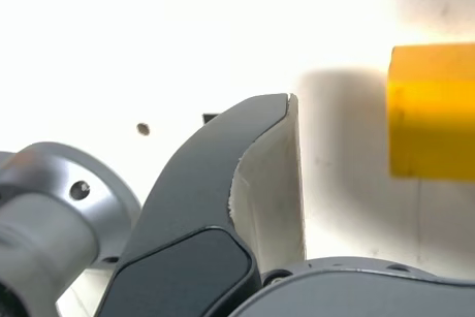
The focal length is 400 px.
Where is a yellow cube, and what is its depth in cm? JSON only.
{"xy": [448, 111], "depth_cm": 13.9}
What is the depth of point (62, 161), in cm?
25.0
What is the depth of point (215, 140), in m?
0.097
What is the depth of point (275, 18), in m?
0.180
